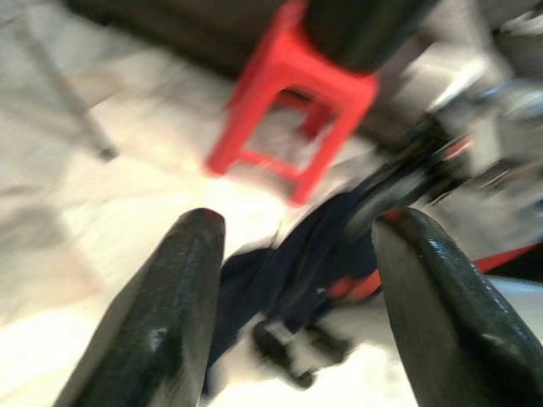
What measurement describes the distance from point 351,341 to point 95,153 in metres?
0.80

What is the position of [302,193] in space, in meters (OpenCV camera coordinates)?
(0.074, -0.034, 1.086)

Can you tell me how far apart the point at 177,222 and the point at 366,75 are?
90.0cm

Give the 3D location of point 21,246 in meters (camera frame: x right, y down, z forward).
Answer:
(-0.568, 0.092, 0.746)

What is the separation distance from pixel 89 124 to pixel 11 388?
0.60 metres

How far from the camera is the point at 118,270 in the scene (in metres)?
0.78

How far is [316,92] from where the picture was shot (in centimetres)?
87.5

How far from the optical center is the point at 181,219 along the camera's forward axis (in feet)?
0.29

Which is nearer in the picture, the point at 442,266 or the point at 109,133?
the point at 442,266

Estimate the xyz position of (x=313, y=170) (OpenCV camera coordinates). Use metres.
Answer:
(0.102, -0.099, 1.014)

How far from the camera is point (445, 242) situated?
7.5 centimetres

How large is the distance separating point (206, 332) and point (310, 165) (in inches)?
37.09

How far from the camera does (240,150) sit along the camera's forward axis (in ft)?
3.16

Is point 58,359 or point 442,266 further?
point 58,359

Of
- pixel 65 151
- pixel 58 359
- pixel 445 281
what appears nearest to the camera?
pixel 445 281

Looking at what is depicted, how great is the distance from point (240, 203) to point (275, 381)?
475 millimetres

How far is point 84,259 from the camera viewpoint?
77.0 cm

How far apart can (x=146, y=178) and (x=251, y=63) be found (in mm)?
415

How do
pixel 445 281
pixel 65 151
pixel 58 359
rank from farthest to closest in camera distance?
pixel 65 151, pixel 58 359, pixel 445 281

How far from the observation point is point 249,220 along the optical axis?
0.97m

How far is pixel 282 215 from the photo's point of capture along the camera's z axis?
102.4 cm

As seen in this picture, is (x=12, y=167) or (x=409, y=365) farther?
(x=12, y=167)

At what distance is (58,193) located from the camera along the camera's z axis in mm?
811
